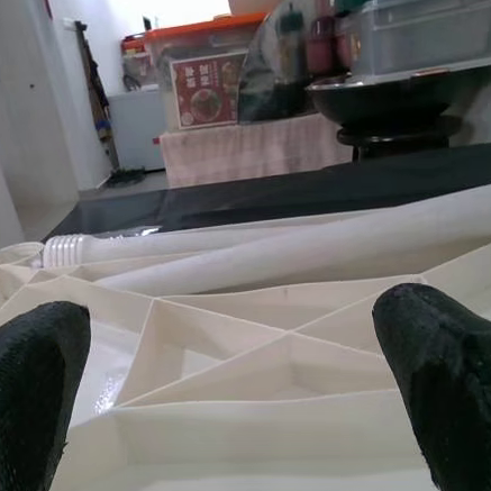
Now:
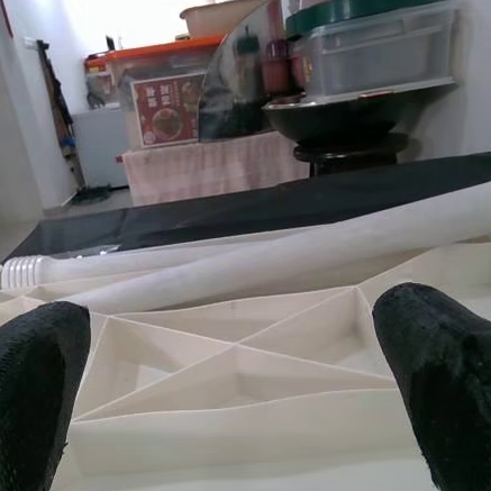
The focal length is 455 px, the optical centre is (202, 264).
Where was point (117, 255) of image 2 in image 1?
[159, 236]
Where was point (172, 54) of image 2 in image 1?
[212, 33]
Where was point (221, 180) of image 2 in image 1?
[260, 163]
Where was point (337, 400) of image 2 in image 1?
hidden
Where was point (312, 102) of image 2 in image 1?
[360, 82]
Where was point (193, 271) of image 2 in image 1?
[242, 254]
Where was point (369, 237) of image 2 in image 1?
[435, 222]
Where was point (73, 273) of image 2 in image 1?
[116, 253]
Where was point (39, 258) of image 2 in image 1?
[81, 237]
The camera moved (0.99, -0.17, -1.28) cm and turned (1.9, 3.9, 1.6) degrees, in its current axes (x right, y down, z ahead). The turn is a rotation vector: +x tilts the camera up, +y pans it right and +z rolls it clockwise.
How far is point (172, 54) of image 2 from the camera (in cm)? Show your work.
Same point in image 1: (212, 33)
Lens distortion: small
With the camera's turn undone = (212, 33) rotated by (-1.9, -3.9, -1.6) degrees = (175, 52)
Parallax in x = 175 - 172 = 3 px, too small to triangulate
Depth by eye ≈ 112.8 cm
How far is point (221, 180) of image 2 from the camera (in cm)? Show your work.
Same point in image 1: (260, 163)
Lens distortion: small
With the camera's turn undone = (260, 163) rotated by (-1.9, -3.9, -1.6) degrees = (226, 178)
Parallax in x = 226 - 221 = 5 px, too small to triangulate
Depth by eye ≈ 119.2 cm
